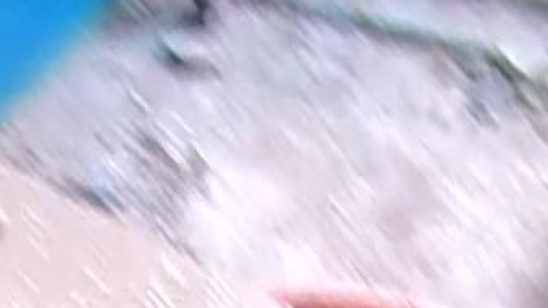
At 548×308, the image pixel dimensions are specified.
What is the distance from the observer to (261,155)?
1.265m

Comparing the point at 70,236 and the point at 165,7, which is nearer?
the point at 70,236

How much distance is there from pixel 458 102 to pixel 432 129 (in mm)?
104

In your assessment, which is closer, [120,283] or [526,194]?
[120,283]

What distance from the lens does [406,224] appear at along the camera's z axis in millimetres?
1170

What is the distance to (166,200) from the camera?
3.862ft

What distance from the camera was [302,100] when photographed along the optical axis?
1.412 meters

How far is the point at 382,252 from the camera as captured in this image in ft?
3.790

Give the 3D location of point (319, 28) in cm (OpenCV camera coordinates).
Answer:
(7.2, -19.7, 155.5)

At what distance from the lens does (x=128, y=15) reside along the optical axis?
1399mm

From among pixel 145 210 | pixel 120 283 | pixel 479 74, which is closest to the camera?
pixel 120 283

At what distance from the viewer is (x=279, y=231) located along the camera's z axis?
3.876ft

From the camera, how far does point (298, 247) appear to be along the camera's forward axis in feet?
3.860

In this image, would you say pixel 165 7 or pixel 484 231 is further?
pixel 165 7

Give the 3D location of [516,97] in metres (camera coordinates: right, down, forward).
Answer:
(0.339, -0.079, 1.377)

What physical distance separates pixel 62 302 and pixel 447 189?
0.700 metres

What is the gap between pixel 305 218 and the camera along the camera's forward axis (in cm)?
119.2

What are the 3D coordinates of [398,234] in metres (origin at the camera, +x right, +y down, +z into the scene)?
(0.148, 0.096, 1.166)

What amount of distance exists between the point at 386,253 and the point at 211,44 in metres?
0.476

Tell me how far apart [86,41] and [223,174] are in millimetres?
294

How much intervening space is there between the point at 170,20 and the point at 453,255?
577mm

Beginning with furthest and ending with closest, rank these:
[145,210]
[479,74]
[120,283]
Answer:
[479,74], [145,210], [120,283]

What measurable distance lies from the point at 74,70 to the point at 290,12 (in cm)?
36.2
